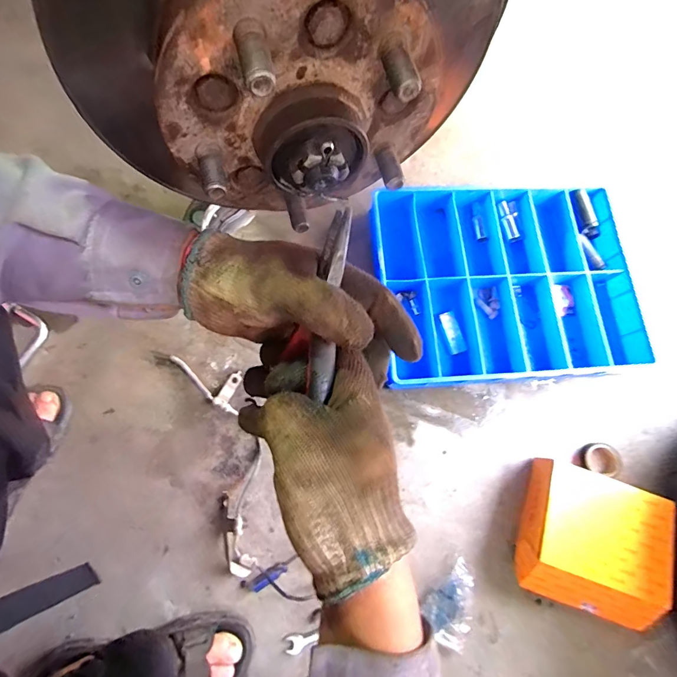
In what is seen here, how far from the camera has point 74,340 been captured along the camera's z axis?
640 millimetres

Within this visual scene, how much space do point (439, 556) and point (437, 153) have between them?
28.19 inches

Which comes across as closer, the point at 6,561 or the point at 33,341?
the point at 6,561

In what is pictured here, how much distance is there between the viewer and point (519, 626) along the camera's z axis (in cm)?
56.3

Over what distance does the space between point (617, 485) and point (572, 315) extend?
0.927 ft

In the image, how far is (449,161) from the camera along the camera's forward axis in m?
0.751

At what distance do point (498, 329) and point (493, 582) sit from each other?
39.7cm

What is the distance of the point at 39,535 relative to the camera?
555mm

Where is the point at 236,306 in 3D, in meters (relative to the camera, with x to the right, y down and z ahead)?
(-0.061, -0.019, 0.229)

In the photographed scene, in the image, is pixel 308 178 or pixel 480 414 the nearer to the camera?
pixel 308 178

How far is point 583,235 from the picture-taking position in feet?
2.291

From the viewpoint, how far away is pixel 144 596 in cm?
55.0

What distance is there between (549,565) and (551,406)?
247 millimetres

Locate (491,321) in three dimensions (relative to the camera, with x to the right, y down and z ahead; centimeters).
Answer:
(26.6, -3.0, 66.4)

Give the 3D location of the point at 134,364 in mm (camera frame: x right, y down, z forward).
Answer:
(-338, 44, 635)

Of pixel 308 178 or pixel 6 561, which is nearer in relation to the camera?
pixel 308 178

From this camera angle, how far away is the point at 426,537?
0.592 metres

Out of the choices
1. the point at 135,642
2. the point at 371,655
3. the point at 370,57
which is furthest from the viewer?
the point at 135,642

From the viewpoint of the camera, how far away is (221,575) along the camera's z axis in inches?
22.25

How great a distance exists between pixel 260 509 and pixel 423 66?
586mm

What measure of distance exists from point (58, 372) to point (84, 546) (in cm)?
26.9

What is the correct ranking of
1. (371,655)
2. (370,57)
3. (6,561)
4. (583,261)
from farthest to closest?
1. (583,261)
2. (6,561)
3. (370,57)
4. (371,655)

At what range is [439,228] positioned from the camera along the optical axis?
0.714m
